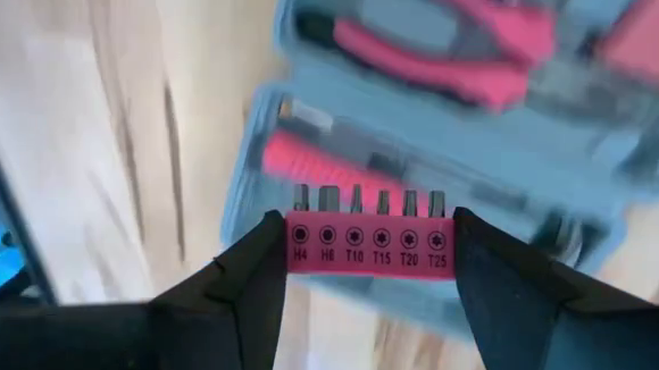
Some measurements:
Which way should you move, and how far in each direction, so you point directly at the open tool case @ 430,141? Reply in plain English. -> Needs 40 millimeters to the right and 3 millimeters up to point at the open tool case @ 430,141.
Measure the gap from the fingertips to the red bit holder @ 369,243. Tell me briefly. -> 4 millimeters away.
